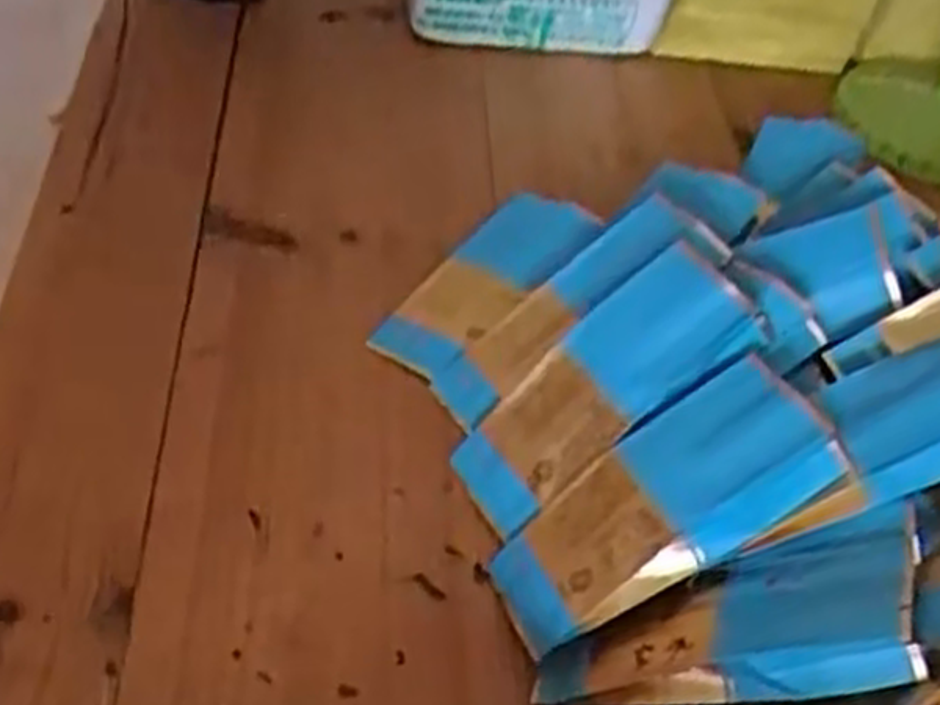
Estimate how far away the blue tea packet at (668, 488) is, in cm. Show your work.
Edge pixels: (508, 616), (818, 403)
Real size ≈ 13.9 cm
Size in the image = √((818 − 508)² + (616 − 403)²) = 376 px
Focal length ≈ 1190 px
Depth = focal length × real size ÷ size in the image = 1190 × 13.9 ÷ 376 = 44.0 cm
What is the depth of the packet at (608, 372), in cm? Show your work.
Edge pixels: (465, 488), (732, 279)
Real size ≈ 13.6 cm
Size in the image = √((732 − 465)² + (488 − 279)²) = 339 px
Depth = focal length × real size ÷ size in the image = 1190 × 13.6 ÷ 339 = 47.7 cm
